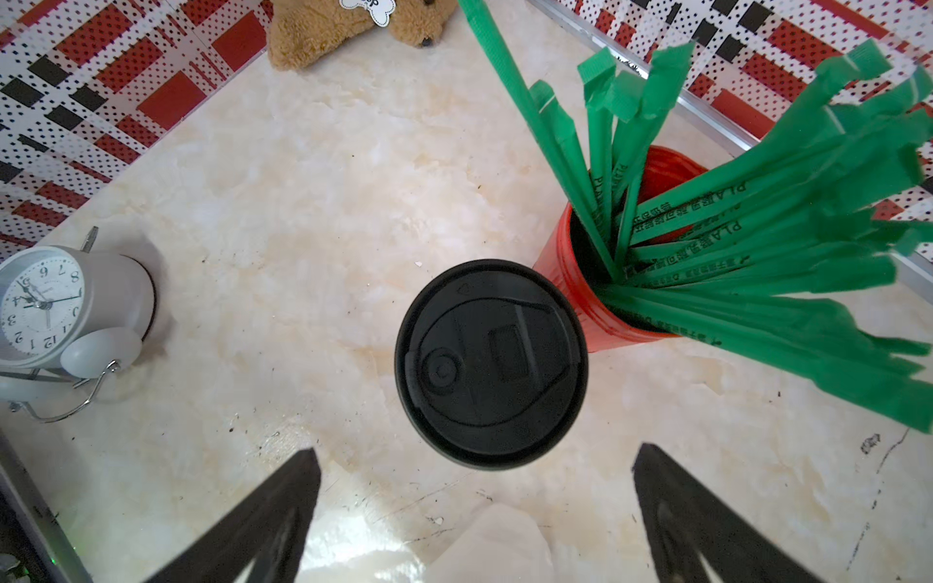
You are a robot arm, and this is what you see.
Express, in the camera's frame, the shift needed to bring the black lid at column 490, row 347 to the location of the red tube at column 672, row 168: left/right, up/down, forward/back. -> right 0.117 m, up 0.092 m and forward 0.062 m
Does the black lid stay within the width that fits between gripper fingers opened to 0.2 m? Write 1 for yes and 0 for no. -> 1
